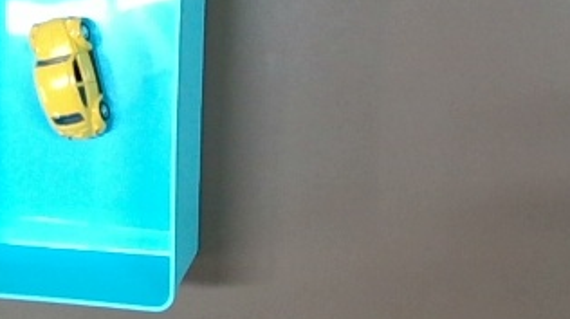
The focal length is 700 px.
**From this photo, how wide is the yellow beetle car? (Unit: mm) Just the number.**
50

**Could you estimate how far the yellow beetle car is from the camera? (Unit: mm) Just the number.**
578

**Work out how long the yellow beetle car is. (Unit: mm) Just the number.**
101

